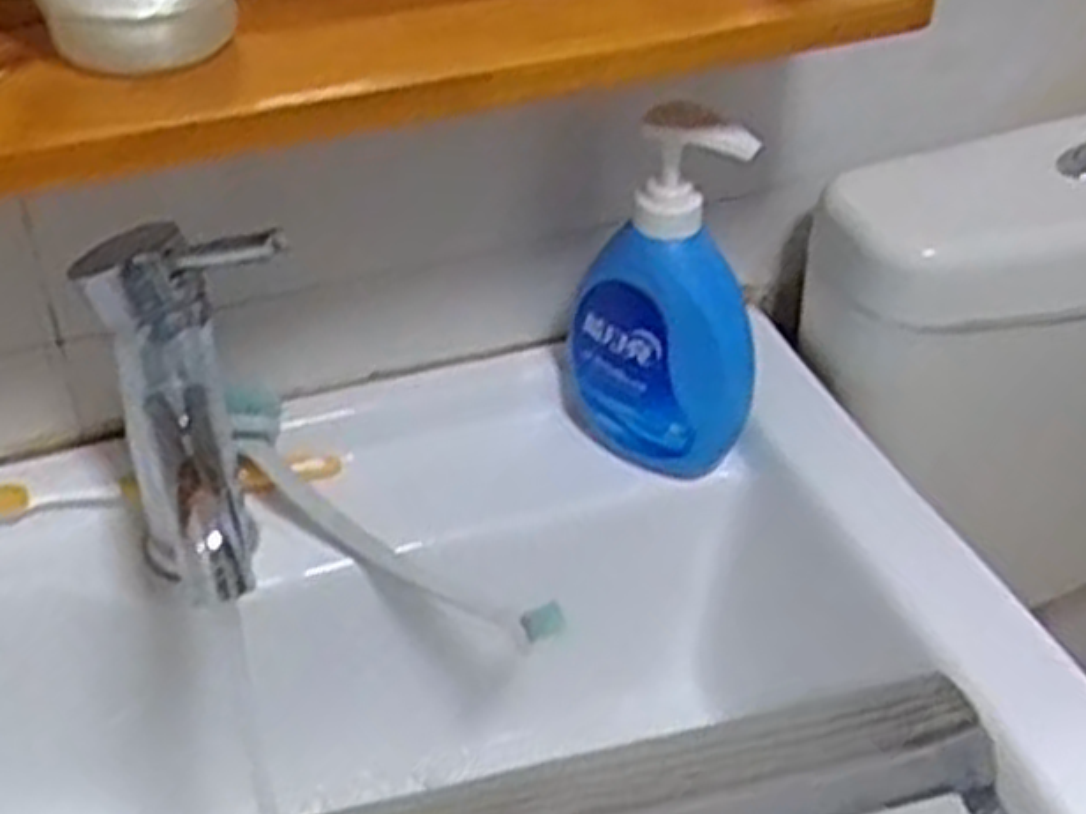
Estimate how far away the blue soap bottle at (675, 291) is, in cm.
72.5
